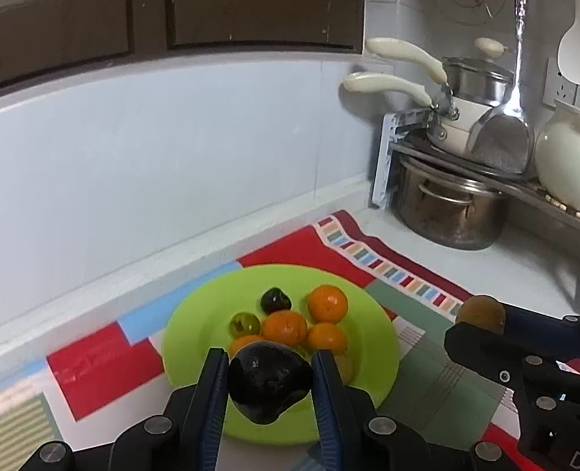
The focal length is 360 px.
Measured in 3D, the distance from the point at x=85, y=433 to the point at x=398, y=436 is 27.7 centimeters.
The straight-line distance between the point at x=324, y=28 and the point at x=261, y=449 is 54.4 centimeters.
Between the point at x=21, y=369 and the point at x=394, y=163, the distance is 58.1 centimeters.
